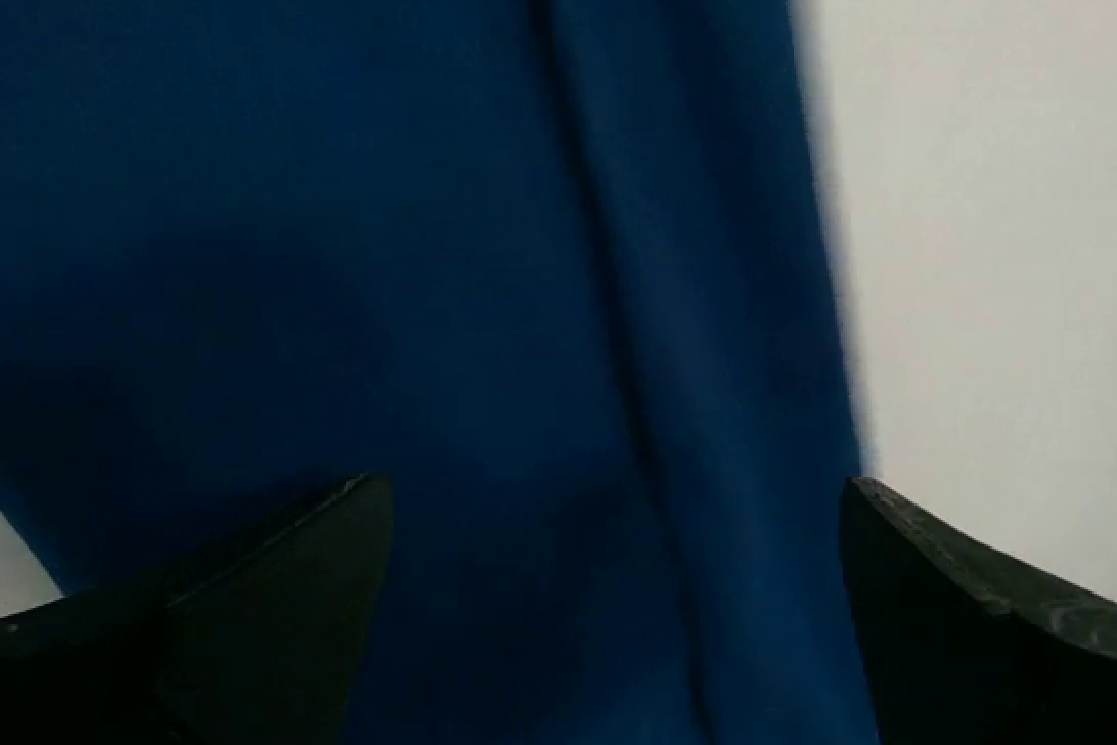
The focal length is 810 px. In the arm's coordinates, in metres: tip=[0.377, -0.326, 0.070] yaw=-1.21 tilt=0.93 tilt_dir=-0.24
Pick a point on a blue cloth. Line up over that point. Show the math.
Blue cloth: pixel (430, 195)
Spot straight below the gripper: (468, 437)
Offset right in the image ~ -0.018 m
Offset up in the image ~ 0.056 m
Image right, in the arm's axes = (cos(yaw), sin(yaw)) = (cos(-1.21), sin(-1.21)) = (0.353, -0.936)
Image up, in the arm's axes = (-sin(yaw), cos(yaw)) = (0.936, 0.353)
Move = offset right * image right + offset up * image up = -0.018 * (0.353, -0.936) + 0.056 * (0.936, 0.353) = (0.046, 0.037) m
New position = tip + move = (0.377, -0.326) + (0.046, 0.037) = (0.423, -0.289) m
Distance to move = sqrt(0.046**2 + 0.037**2) = 0.059 m
Lined up to begin with (within 0.02 m)? 0.059 >= 0.02, so no
